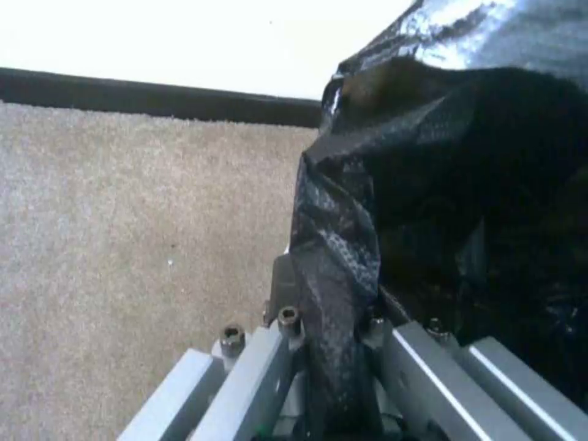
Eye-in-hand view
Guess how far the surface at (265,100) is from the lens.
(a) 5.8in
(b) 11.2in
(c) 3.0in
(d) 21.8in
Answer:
d
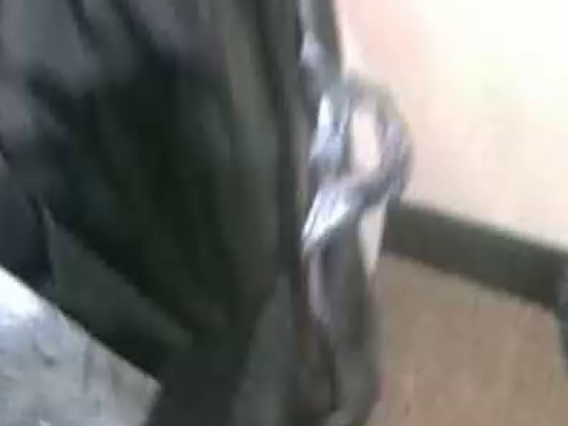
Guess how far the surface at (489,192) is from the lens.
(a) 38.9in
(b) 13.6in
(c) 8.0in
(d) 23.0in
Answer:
d
